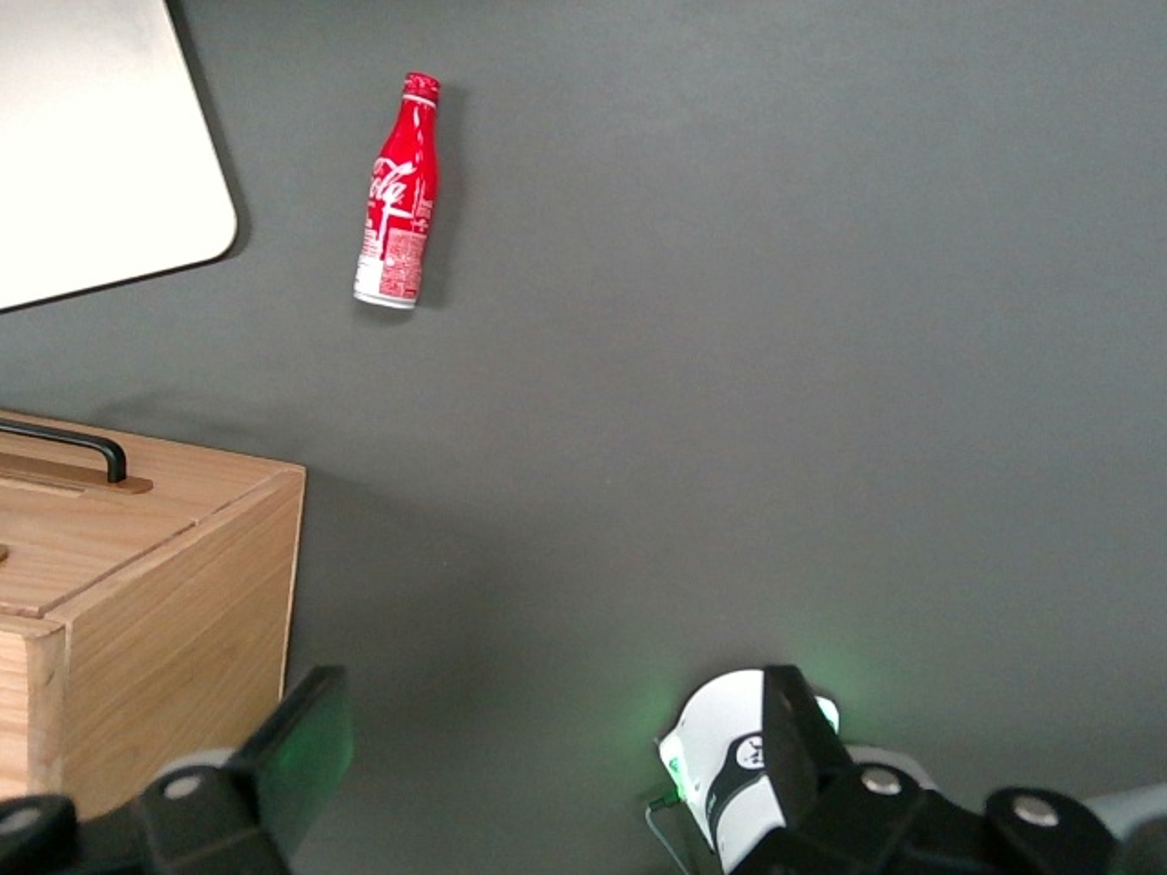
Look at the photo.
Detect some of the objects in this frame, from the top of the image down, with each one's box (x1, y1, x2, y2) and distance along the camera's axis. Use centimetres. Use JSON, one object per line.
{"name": "silver laptop", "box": [0, 0, 237, 310], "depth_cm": 59.8}
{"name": "red coca-cola bottle", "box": [354, 71, 441, 308], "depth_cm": 57.0}
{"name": "wooden box", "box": [0, 412, 305, 817], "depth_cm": 40.8}

